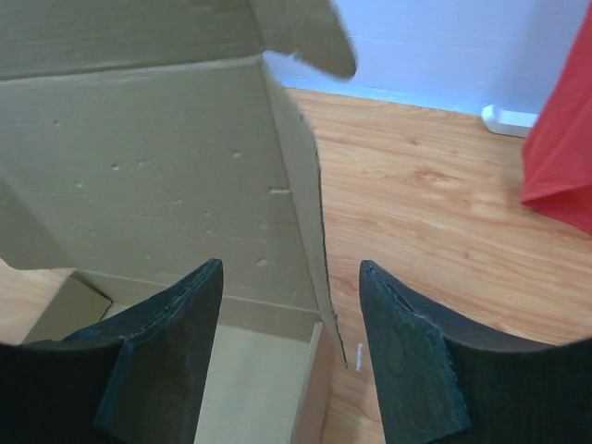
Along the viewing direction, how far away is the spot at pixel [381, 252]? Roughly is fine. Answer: 0.41 m
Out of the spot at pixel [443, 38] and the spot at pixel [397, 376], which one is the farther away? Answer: the spot at pixel [443, 38]
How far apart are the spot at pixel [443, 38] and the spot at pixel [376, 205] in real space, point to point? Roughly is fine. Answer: 0.27 m
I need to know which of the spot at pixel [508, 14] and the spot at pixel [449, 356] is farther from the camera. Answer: the spot at pixel [508, 14]
